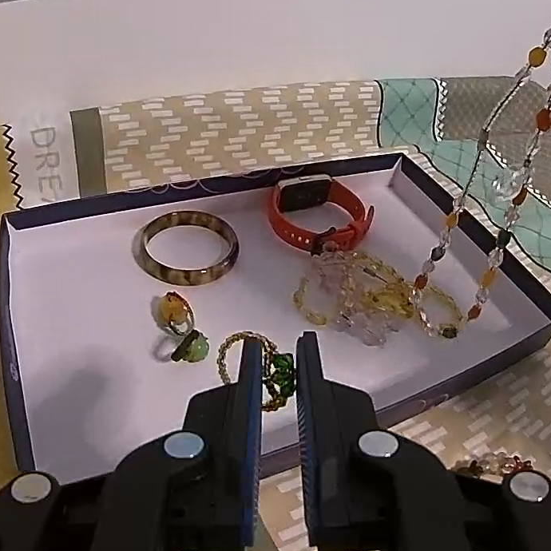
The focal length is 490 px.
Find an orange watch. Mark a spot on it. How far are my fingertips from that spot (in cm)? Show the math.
Where the fingertips would meet: at (273, 357), depth ≈ 13.1 cm
Orange watch: at (311, 192), depth ≈ 34.6 cm
Ahead = object depth - fingertip depth = 34.6 - 13.1 = 21.5 cm
Right of the fingertips ≈ 2.6 cm
Down from the fingertips ≈ -6.1 cm
Total distance = √(ahead² + right² + down²) = √(21.5² + 2.6² + (-6.1)²) = 22.5 cm
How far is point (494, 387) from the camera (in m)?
0.247
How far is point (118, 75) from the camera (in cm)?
35.3
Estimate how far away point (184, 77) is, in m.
0.382
